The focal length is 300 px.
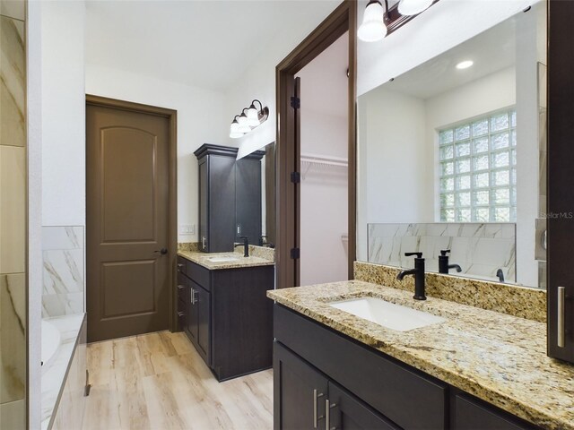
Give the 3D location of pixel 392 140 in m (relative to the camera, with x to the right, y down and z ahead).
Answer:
(0.53, -0.37, 1.51)

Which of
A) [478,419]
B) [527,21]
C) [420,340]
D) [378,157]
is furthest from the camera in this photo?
[378,157]

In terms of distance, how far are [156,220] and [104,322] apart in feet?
3.65

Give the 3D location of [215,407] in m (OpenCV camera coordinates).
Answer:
(-0.46, 1.23, 1.94)

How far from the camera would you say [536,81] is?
3.09 ft

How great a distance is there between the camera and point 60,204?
2.05 meters

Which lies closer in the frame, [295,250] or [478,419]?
[478,419]

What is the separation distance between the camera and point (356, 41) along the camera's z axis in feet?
5.45

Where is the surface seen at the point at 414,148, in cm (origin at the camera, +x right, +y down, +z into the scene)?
(60, -31, 141)

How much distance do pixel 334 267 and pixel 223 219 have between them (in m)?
1.20

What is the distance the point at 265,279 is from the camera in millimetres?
2438

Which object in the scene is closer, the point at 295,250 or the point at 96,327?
the point at 295,250

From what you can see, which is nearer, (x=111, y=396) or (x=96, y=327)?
(x=111, y=396)

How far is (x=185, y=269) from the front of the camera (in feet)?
9.80

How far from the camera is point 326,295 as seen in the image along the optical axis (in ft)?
4.23

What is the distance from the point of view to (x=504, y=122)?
105 centimetres

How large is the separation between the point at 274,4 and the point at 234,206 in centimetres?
174

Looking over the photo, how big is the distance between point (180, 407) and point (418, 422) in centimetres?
173

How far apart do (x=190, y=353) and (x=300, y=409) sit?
1890mm

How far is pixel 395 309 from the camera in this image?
4.01 feet

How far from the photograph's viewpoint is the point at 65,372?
1.35 metres

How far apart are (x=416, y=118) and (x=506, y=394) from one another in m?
1.17

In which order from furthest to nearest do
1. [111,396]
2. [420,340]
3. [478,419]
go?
[111,396], [420,340], [478,419]
